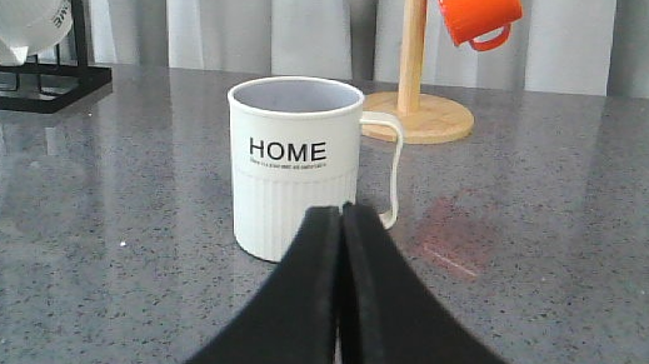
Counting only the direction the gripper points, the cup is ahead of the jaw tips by twenty-two centimetres.
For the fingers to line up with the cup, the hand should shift three centimetres left.
